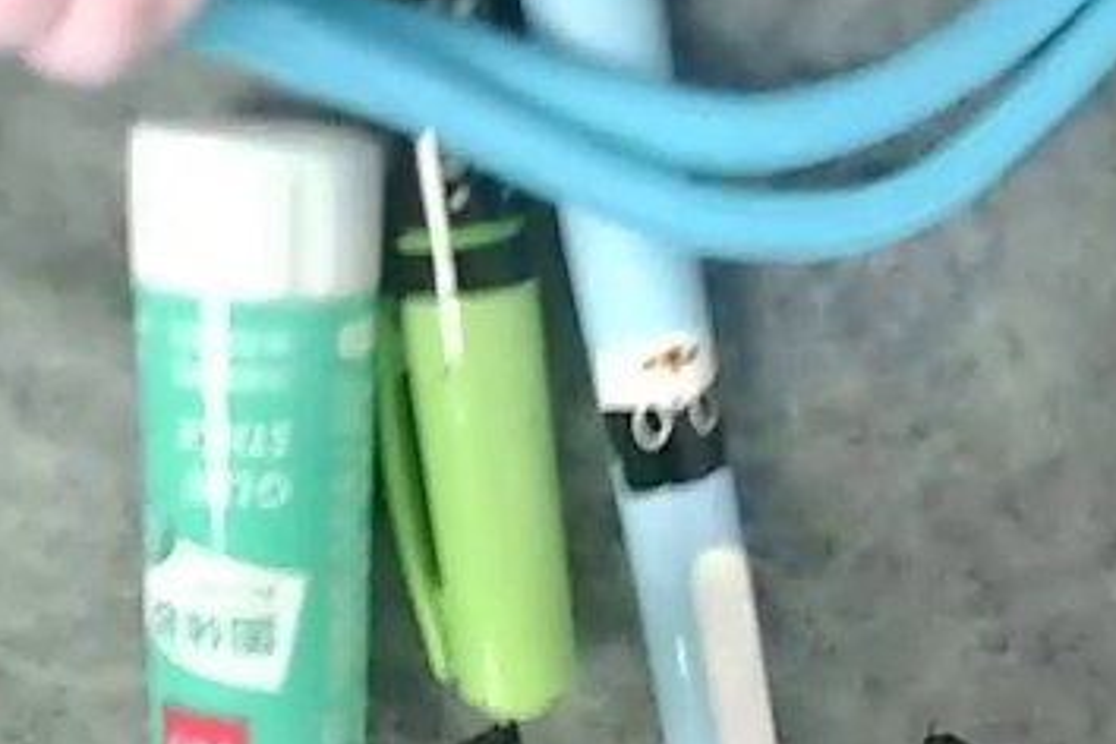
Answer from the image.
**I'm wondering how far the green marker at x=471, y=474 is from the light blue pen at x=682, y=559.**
~2.1 centimetres

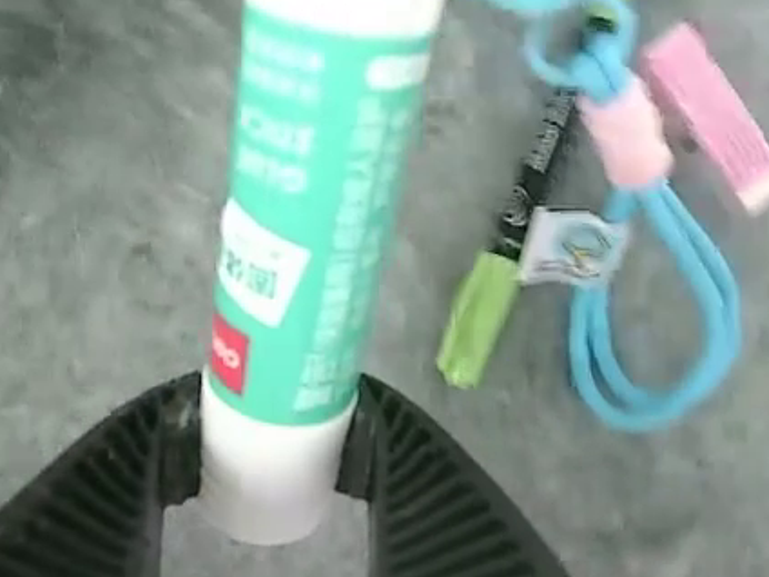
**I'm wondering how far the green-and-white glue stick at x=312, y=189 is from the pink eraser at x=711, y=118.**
~20.0 centimetres

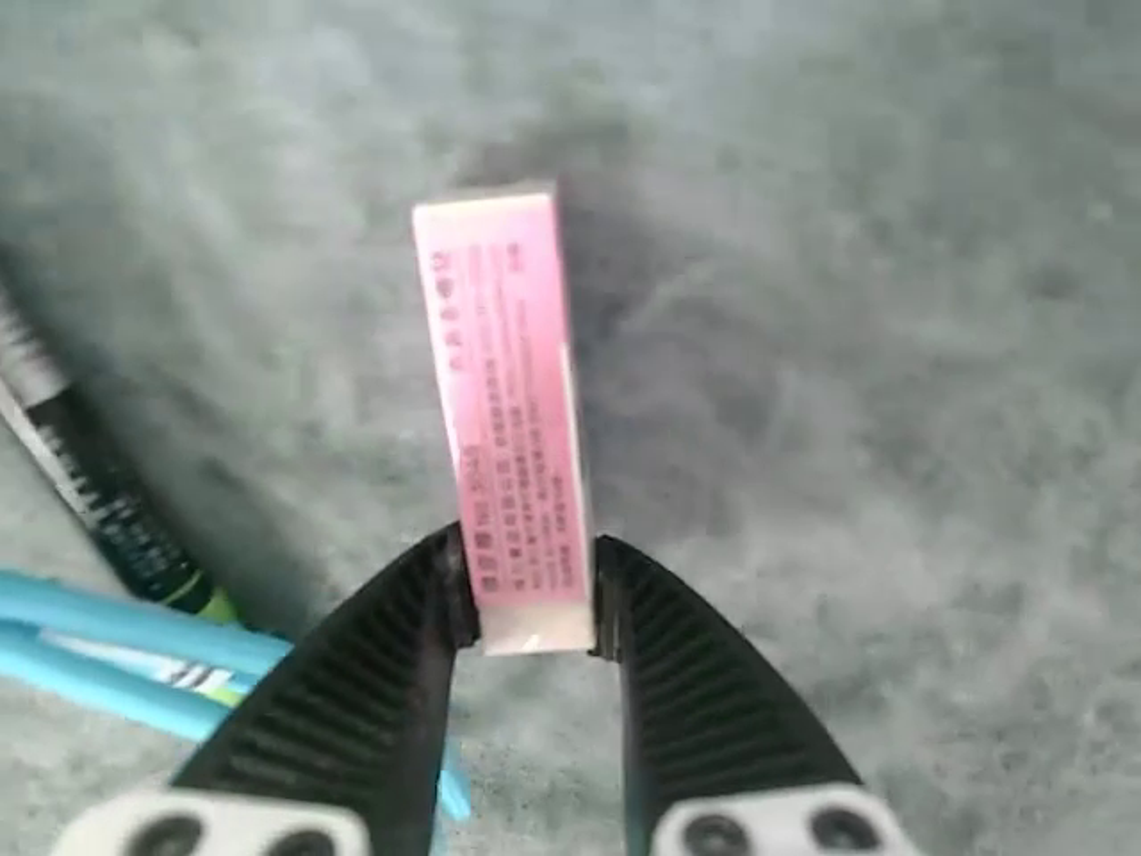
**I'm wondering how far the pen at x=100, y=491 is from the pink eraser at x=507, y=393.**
~7.9 centimetres

